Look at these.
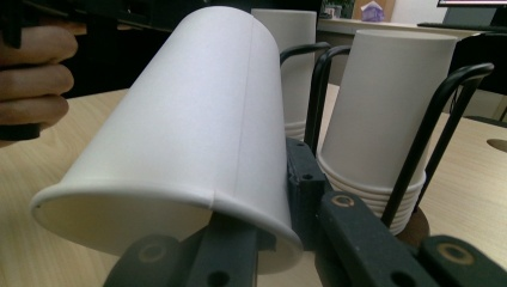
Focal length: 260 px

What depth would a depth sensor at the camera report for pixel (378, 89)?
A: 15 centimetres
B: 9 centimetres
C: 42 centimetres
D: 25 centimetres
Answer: A
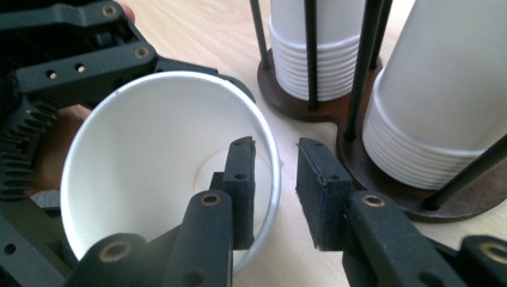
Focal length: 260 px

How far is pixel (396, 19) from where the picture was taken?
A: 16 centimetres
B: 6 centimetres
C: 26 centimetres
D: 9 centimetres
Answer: C
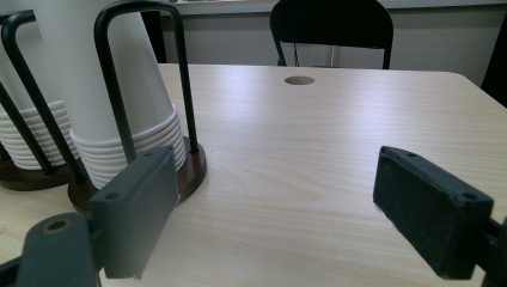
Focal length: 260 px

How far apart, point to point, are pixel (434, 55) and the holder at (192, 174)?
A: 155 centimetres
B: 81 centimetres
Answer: A
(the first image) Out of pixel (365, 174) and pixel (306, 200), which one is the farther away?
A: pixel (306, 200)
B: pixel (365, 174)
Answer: B
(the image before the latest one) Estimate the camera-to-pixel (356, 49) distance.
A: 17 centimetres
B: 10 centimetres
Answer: A
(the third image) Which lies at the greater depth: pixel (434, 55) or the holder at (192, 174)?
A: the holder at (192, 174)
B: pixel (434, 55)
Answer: B
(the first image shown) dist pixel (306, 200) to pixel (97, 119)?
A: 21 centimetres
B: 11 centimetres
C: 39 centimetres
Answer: C
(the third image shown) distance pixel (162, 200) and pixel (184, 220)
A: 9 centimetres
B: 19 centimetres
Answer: A
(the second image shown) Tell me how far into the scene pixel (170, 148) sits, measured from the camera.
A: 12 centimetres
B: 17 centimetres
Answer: A
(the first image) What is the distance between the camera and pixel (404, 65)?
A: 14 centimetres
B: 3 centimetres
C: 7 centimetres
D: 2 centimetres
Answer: A
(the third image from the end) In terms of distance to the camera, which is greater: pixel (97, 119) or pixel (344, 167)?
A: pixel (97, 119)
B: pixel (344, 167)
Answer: A
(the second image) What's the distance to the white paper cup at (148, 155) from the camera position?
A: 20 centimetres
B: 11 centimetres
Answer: B
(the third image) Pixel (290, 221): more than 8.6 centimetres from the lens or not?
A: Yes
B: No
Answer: A
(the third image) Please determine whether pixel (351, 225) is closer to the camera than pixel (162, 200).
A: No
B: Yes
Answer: A
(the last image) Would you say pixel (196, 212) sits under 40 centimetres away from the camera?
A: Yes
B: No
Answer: A
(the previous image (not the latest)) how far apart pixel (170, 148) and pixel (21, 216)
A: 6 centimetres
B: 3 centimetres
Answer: A
